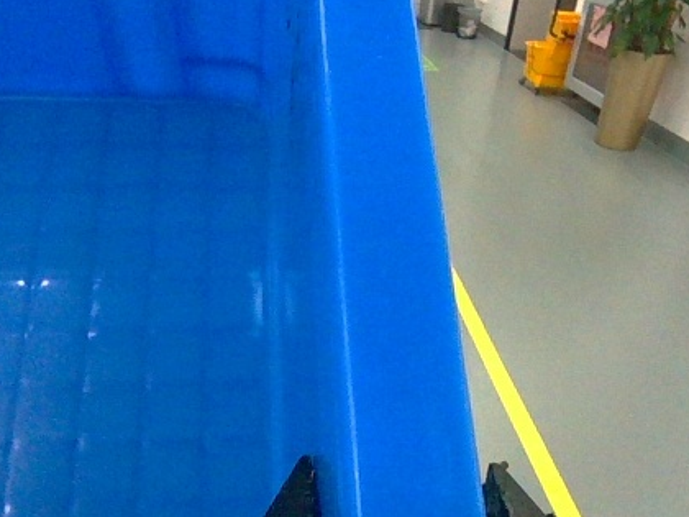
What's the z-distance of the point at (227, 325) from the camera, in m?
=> 0.240
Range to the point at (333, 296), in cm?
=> 8.4
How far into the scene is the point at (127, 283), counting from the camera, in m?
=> 0.243
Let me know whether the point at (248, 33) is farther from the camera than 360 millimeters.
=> No
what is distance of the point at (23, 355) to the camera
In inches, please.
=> 8.9
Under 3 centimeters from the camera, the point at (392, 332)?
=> No
